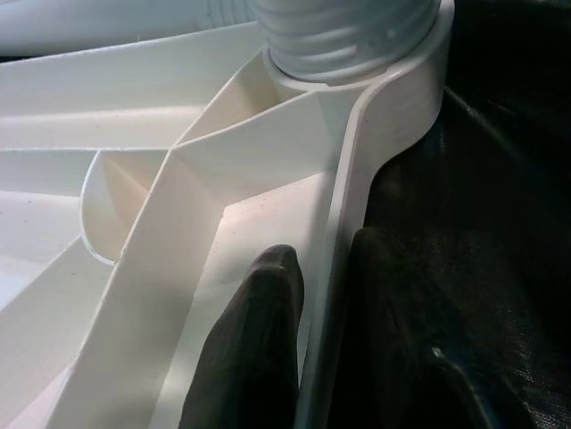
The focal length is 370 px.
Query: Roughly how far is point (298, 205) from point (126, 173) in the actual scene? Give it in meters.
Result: 0.072 meters
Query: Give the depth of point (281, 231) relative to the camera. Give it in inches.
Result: 5.3 inches
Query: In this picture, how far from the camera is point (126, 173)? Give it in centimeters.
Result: 14.9 centimeters
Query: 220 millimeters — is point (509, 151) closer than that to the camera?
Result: yes
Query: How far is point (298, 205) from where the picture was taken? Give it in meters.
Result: 0.134 meters
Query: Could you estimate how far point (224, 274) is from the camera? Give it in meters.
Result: 0.134 meters
